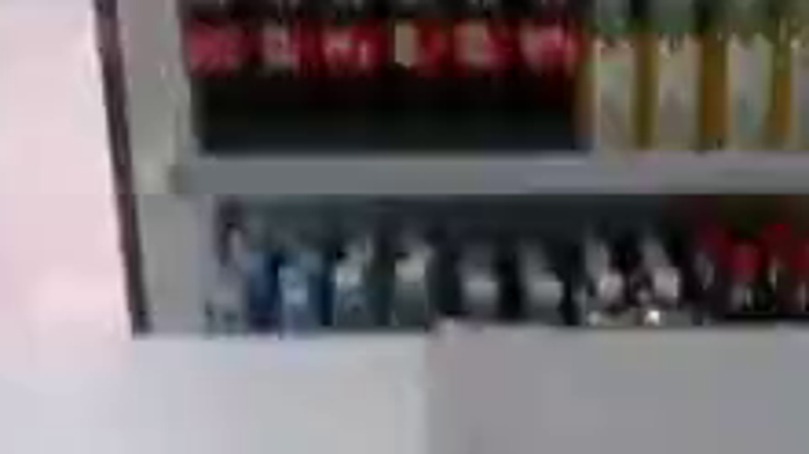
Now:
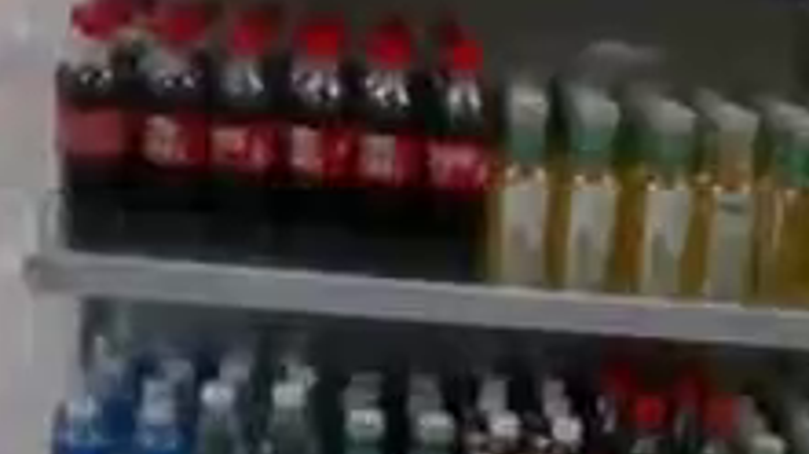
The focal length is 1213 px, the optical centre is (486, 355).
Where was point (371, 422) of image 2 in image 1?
[486, 290]
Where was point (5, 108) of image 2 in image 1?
[138, 33]
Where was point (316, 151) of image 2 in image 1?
[417, 44]
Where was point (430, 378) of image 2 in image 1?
[537, 246]
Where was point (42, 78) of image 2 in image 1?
[164, 3]
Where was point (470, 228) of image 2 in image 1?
[564, 103]
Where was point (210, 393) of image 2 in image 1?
[340, 275]
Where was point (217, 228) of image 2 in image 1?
[334, 125]
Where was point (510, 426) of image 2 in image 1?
[614, 284]
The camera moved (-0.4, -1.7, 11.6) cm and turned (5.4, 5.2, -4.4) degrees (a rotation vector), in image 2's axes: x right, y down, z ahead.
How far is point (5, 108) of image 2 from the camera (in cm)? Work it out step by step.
Same point in image 1: (138, 33)
Lens distortion: small
Without the rotation = (138, 33) rotated by (-5.4, -5.2, 4.4) degrees = (46, 115)
Parallax in x = 46 - 5 = 41 px
Pixels from centre = 46 - 486 = -440 px
Depth = (focal length * move right - pixels from centre * move ahead) / parallax = (1213 * (-0.4) - (-440) * 11.6) / 41 = (-485.2 - (-5104)) / 41 = 4618.8 / 41 = 112.7 cm
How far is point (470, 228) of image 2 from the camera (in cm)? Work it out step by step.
Same point in image 1: (564, 103)
Lens distortion: small
Without the rotation = (564, 103) rotated by (-5.4, -5.2, 4.4) degrees = (468, 223)
Parallax in y = 223 - 228 = -5 px, too small to triangulate
Estimated depth ≈ 125.8 cm
